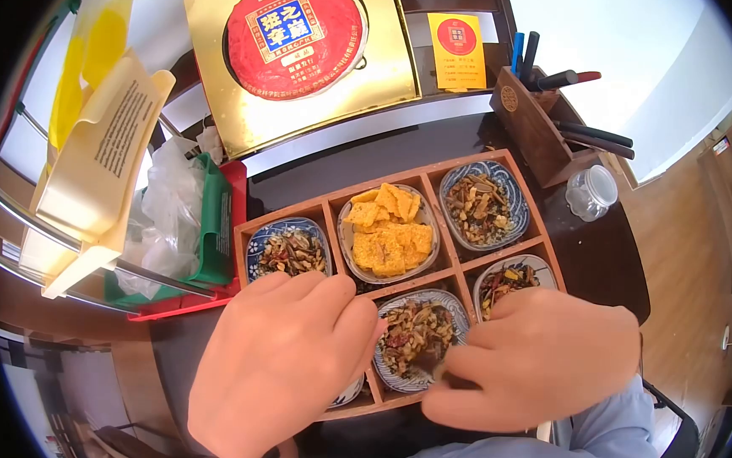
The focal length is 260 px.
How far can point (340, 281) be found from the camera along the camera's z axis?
127 millimetres

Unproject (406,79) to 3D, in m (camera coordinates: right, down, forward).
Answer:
(0.050, -0.199, 0.303)

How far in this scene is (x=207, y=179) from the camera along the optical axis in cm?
26.1

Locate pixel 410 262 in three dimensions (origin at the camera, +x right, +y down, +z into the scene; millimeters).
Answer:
(42, 32, 242)

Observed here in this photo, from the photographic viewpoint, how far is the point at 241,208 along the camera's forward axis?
0.327 m

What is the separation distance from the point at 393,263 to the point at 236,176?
0.902 ft

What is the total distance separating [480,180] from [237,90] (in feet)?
1.082

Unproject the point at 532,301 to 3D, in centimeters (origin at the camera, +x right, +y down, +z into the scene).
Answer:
(7.3, 3.2, 9.4)

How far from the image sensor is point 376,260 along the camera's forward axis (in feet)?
0.746

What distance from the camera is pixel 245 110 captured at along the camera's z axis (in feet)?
0.994

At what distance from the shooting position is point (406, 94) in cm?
31.6

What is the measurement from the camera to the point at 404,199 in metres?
0.248

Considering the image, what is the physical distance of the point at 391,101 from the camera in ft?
1.051

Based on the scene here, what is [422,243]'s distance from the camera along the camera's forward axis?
239 mm
